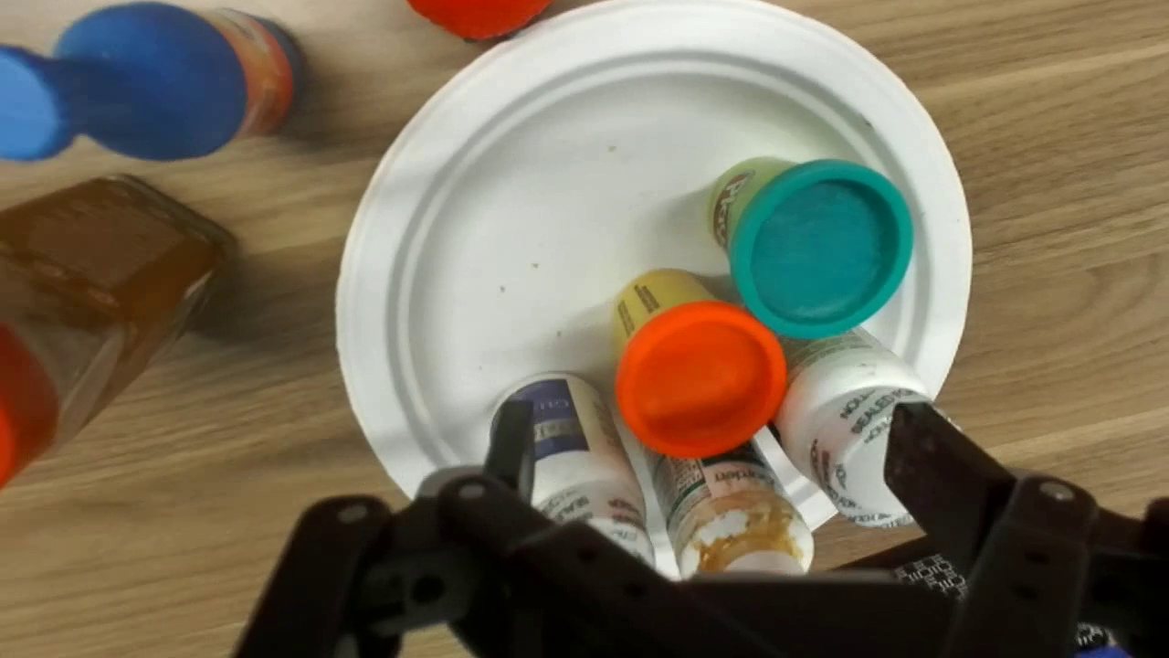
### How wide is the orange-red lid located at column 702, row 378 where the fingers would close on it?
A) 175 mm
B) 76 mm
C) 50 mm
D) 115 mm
C

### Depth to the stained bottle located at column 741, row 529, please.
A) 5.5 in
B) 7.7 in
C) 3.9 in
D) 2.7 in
B

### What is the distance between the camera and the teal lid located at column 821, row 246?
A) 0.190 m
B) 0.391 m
A

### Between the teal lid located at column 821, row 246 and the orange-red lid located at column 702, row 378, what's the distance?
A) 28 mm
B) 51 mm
B

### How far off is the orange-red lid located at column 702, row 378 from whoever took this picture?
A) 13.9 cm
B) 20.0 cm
B

